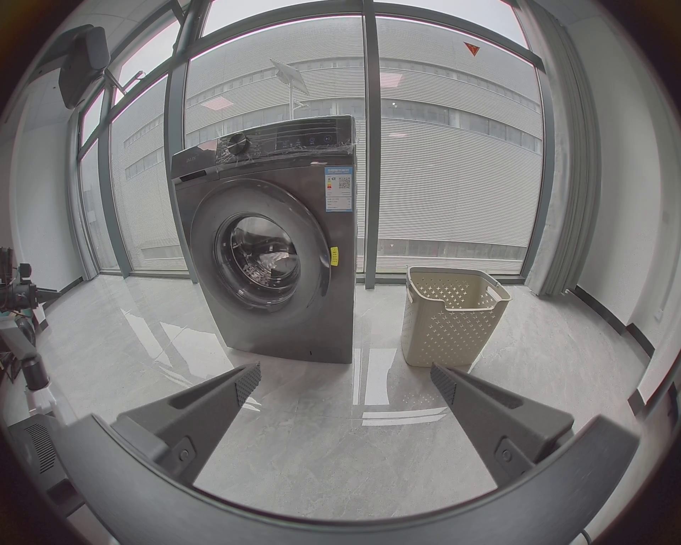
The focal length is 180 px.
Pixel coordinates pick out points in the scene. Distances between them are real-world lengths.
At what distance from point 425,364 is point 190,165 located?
3.569 feet

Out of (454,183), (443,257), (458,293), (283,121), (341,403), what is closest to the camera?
(283,121)

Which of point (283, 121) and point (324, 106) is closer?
point (283, 121)

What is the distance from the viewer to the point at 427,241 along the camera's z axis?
3.847ft

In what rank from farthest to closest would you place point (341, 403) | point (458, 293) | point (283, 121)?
point (458, 293) → point (341, 403) → point (283, 121)

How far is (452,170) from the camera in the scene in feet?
3.099

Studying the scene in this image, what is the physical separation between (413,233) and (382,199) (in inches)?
12.14

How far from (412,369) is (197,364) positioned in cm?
95.7

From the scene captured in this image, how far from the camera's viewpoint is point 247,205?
1.505 ft

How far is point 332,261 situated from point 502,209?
4.410 feet

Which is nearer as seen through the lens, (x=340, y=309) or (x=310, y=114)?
(x=340, y=309)

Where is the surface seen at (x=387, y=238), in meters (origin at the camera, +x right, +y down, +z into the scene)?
(0.303, -0.219, 1.183)

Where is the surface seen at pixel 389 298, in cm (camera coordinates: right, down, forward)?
(31.2, 17.0, 115.8)

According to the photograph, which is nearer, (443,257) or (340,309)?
(340,309)

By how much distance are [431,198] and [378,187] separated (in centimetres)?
35.9

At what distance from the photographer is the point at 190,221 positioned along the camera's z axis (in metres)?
0.497

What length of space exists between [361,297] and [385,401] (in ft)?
2.232

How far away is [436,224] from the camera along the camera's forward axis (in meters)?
1.112

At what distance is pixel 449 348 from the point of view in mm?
612

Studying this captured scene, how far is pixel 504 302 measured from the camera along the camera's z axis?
499 mm

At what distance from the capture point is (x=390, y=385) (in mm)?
619

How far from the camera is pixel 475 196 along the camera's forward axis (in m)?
0.997

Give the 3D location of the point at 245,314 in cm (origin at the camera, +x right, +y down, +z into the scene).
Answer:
(-36.4, 16.4, 64.1)
